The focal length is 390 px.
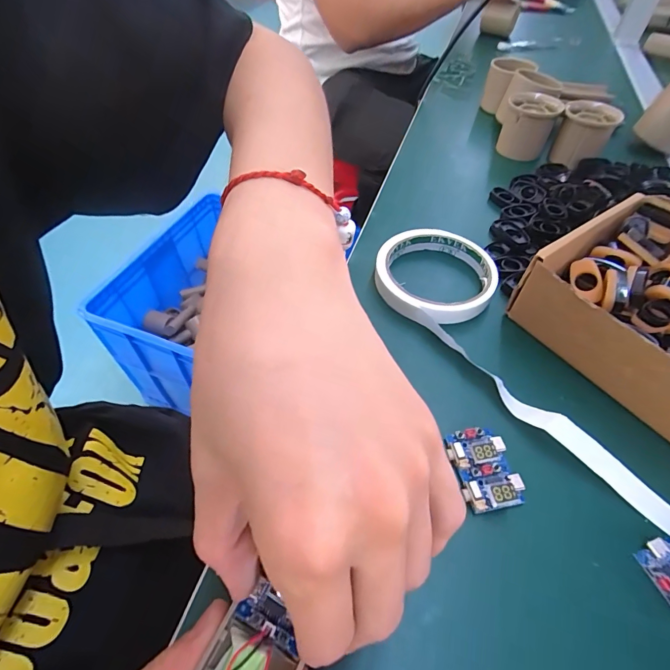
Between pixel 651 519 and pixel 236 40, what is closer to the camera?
pixel 651 519

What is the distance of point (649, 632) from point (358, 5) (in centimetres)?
84.2

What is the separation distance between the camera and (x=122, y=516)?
288 millimetres

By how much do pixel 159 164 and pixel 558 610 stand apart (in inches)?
12.69

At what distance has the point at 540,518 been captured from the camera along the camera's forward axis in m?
0.204

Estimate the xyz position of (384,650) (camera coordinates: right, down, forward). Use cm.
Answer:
(2.2, 13.9, 17.3)

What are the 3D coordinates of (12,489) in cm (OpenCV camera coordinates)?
(-17.1, 8.2, 21.1)

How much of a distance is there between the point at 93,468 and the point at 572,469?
0.321m

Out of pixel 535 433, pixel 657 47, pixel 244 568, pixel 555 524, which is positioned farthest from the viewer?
pixel 657 47

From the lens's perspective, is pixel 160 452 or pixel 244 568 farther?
pixel 160 452

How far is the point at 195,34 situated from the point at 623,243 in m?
0.313

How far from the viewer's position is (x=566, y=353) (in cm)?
25.6

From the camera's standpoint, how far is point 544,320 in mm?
258

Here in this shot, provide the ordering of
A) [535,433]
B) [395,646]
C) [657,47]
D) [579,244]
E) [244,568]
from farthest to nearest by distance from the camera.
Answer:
[657,47] → [579,244] → [535,433] → [395,646] → [244,568]

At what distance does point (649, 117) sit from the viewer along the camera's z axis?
1.421ft

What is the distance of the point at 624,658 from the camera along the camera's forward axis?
0.558 feet

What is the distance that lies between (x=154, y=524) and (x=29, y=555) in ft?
0.273

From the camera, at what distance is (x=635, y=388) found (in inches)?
8.96

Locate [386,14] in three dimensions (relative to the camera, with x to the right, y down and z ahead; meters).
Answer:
(0.087, -0.541, 0.651)

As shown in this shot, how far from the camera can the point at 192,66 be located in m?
0.219

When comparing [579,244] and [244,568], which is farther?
[579,244]

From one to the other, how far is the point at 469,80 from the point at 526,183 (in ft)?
1.056

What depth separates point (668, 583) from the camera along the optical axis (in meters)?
0.183
